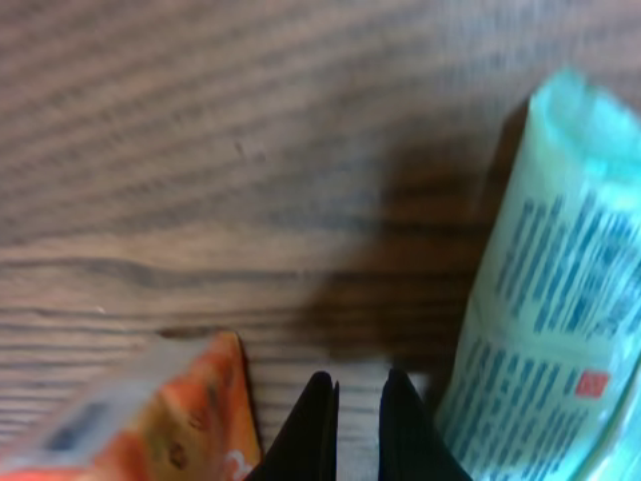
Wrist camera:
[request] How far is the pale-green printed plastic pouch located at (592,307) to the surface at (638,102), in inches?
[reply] Somewhere around 1.7 in.
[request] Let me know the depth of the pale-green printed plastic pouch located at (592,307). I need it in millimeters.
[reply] The pale-green printed plastic pouch located at (592,307) sits about 70 mm away.
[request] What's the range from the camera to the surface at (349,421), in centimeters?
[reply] I'd say 11.1 cm.
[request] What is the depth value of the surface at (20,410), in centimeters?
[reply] 13.7 cm.
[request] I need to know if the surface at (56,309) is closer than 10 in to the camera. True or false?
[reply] True.
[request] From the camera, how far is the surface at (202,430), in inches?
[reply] Roughly 3.6 in.
